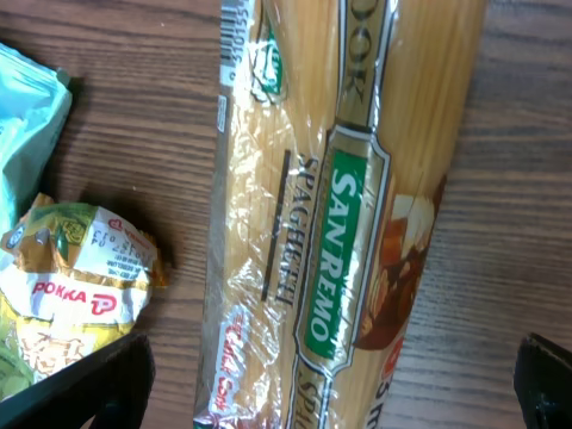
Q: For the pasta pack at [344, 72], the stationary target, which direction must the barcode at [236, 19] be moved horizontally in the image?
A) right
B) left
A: A
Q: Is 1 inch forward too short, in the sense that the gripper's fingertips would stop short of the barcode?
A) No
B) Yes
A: B
